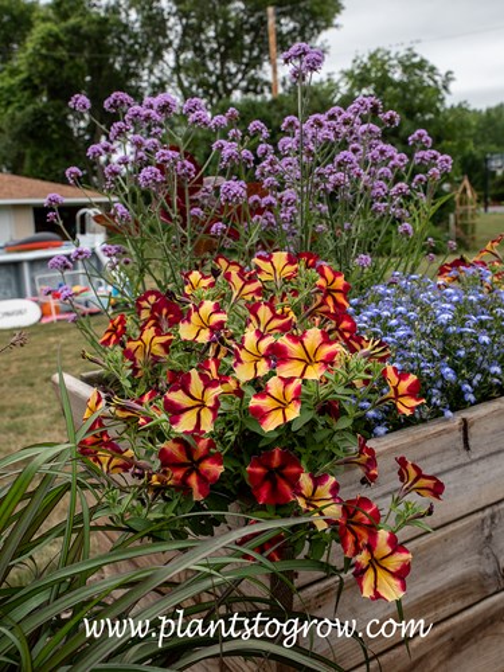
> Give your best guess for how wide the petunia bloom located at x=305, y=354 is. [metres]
0.06 m
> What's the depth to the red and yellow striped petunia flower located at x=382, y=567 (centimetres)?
103 cm
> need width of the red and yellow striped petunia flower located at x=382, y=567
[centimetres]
6 cm
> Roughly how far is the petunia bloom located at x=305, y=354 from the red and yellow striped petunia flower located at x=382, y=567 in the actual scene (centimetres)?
21 cm
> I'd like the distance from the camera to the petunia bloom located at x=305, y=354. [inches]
41 in
